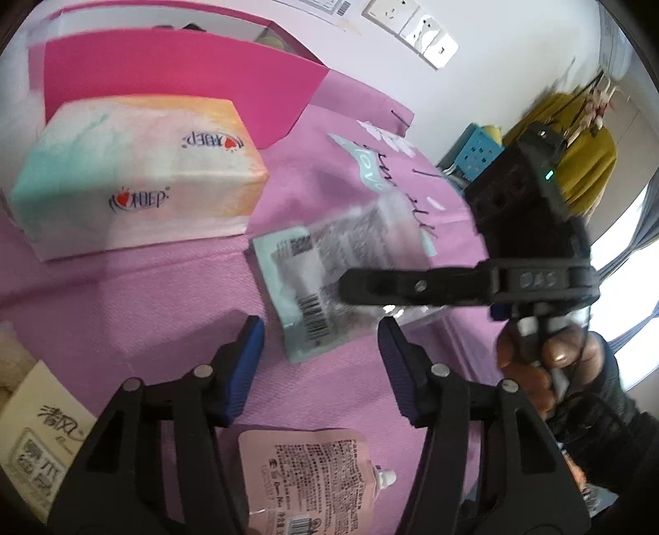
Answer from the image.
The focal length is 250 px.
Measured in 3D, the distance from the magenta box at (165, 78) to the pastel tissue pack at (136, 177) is 9 centimetres.
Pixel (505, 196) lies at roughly 13 centimetres from the camera.
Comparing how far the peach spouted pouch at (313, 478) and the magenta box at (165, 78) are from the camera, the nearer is the peach spouted pouch.
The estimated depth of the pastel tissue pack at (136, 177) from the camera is 8 centimetres.
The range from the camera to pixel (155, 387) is 6 centimetres.
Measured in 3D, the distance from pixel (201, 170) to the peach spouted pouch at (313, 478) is 14 centimetres.
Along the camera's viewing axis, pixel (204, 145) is 10 centimetres out.
